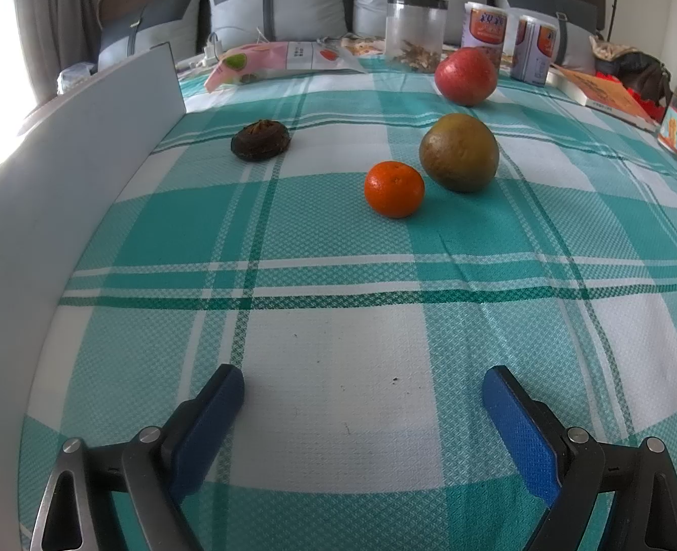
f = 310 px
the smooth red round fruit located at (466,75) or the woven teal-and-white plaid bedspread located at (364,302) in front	woven teal-and-white plaid bedspread
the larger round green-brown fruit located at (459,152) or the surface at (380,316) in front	surface at (380,316)
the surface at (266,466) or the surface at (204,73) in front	surface at (266,466)
